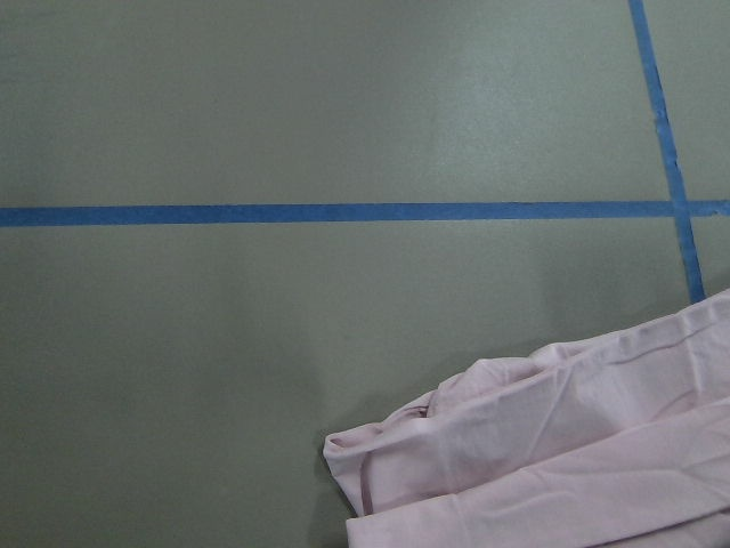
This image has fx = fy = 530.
1. Can you tell how far the spot at (689, 517) is from the camera?
Depth: 10.3 inches.
2. Estimate the distance from the camera to the spot at (157, 343).
The spot at (157, 343) sits about 10.2 inches away.
3. Checking: how far is the spot at (664, 202) from my camera right now?
The spot at (664, 202) sits about 12.1 inches away.
4. How much distance lies between the spot at (157, 343) and the spot at (209, 470), point to point?
Close to 2.6 inches.
5. Could you check which is nearer to the camera, the spot at (209, 470) or the spot at (598, 282)?
Going with the spot at (209, 470).
6. Taking depth into account, what's the distance between the spot at (689, 517) and the spot at (242, 224)?
I get 10.6 inches.
7. Distance of the spot at (242, 224) from the lens?
Maybe 10.8 inches.
